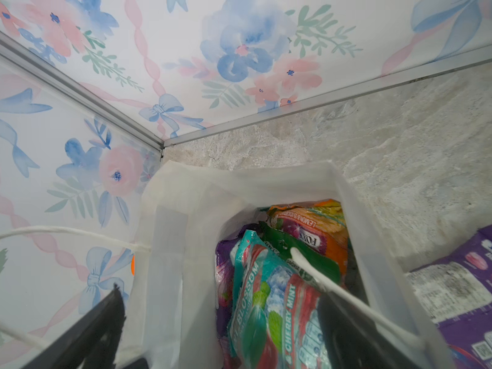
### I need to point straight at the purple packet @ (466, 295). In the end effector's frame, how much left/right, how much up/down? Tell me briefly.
The gripper should go 247 mm right and 98 mm down.

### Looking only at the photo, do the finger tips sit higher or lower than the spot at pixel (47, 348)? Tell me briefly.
In the photo, the finger tips appear higher than the spot at pixel (47, 348).

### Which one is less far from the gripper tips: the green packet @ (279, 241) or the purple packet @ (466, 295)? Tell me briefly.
The green packet — that one's closer.

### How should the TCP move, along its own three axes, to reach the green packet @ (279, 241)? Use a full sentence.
Move the gripper 63 mm right, 62 mm down and 109 mm forward.

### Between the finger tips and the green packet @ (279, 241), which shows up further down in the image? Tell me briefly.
In the image, the finger tips appear further down.

